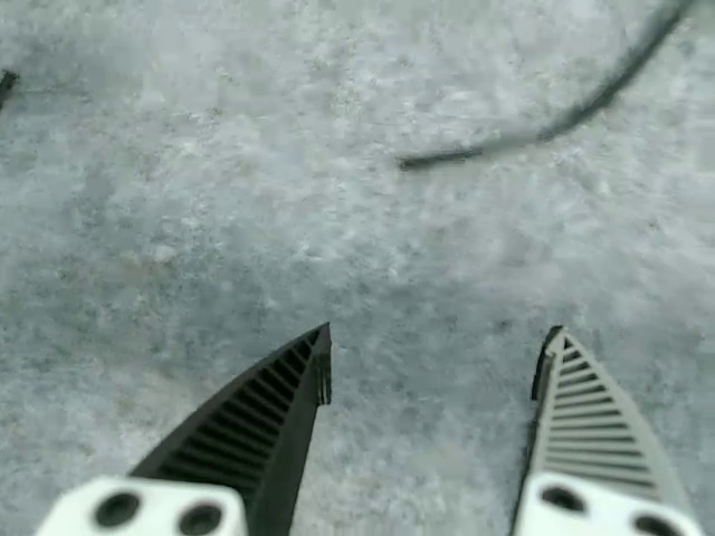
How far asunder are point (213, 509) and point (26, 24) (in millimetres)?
182

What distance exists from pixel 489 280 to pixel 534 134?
0.048 meters

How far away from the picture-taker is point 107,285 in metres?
0.165

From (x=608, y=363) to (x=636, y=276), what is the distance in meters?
0.027

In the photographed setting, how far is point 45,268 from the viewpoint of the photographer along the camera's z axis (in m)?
0.167

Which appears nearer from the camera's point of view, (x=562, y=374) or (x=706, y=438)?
(x=562, y=374)

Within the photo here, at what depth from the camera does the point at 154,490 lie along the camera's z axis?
0.244 feet

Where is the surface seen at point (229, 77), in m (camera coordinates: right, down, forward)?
(-0.042, -0.063, 0.167)

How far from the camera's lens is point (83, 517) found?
69 mm

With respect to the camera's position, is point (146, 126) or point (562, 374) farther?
point (146, 126)

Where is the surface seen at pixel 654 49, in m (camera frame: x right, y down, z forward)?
(0.093, -0.068, 0.158)

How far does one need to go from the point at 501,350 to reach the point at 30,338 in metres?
0.151

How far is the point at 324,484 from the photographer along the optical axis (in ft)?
0.507

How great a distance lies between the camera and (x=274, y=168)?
0.535 ft

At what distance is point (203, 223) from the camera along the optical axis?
0.163 meters

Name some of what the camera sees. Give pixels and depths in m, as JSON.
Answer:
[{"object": "loose black lead", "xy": [584, 112], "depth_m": 0.158}]

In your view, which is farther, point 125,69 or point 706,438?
point 125,69

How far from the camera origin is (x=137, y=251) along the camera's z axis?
0.164 m
